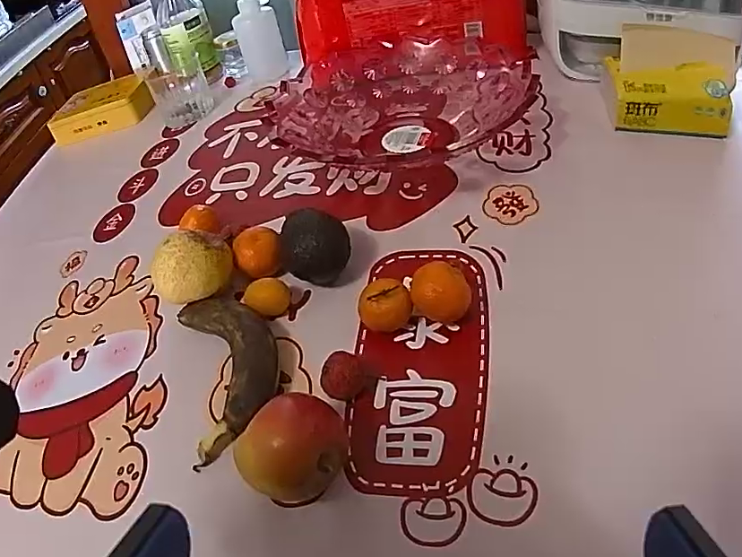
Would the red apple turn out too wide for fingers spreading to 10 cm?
no
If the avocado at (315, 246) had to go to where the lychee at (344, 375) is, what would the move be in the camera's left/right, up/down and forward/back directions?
right 2.8 cm, down 9.5 cm, back 4.4 cm
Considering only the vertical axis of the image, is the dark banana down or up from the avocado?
down
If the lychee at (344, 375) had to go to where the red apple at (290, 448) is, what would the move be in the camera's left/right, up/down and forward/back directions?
left 2.3 cm, down 3.8 cm, back 6.0 cm
